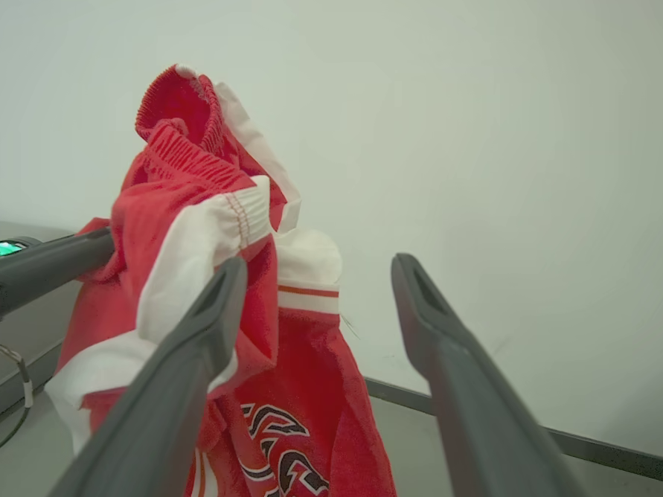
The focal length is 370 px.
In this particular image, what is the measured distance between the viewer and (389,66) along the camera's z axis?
0.40 metres

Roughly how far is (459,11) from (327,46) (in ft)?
0.45

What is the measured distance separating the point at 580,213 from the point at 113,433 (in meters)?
0.45

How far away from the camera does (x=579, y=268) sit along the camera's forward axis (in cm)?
41.8

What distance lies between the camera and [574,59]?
1.151 feet

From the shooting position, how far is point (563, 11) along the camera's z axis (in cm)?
34.0

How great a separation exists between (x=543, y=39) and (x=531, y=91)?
0.04 metres

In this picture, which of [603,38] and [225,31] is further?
[225,31]

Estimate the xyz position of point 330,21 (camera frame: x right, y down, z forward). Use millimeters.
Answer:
(-2, -246, 405)

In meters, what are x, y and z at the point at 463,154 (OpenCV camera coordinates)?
(0.141, -0.101, 0.412)

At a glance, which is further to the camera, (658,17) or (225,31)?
(225,31)

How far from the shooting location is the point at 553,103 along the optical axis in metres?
0.37

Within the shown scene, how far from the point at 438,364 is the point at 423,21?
0.40 meters

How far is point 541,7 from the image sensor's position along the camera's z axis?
0.34m

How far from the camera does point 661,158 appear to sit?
35.8 cm

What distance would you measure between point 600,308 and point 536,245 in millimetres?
100

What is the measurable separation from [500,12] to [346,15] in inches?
5.88

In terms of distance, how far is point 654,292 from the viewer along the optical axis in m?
0.40

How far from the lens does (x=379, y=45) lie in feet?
1.30

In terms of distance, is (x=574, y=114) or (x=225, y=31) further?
(x=225, y=31)

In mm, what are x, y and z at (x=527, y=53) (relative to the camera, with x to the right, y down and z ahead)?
(182, -181, 360)
